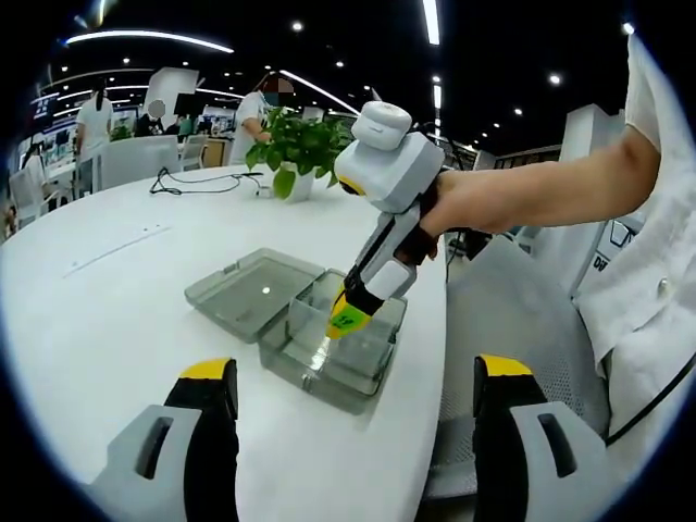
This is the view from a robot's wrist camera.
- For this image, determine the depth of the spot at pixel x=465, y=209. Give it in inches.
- About 6.0 inches
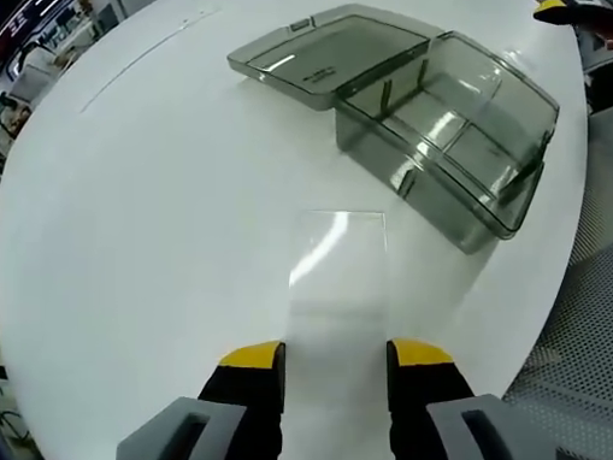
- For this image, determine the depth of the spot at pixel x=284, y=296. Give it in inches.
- About 5.2 inches
